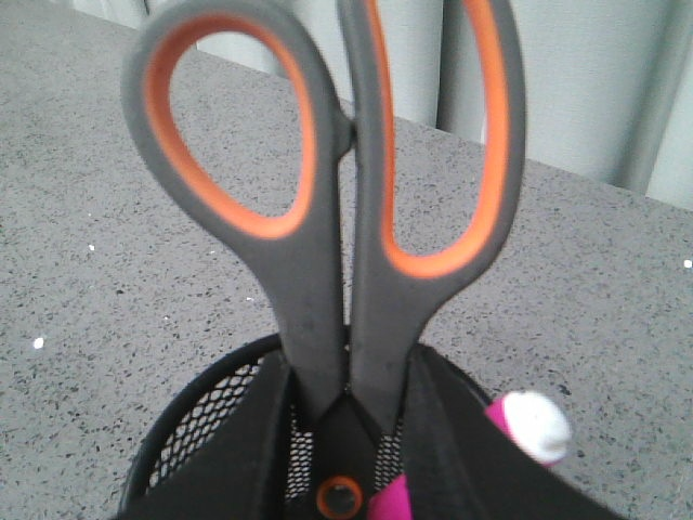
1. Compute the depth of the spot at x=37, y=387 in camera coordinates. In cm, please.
About 24.5cm.
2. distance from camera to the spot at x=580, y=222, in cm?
About 32.5cm.
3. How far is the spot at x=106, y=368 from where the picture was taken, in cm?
About 25.2cm.
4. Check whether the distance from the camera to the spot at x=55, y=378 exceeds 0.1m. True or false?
True.
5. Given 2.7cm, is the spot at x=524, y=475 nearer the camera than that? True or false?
False.
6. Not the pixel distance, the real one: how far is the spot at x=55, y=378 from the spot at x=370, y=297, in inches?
About 8.4in.
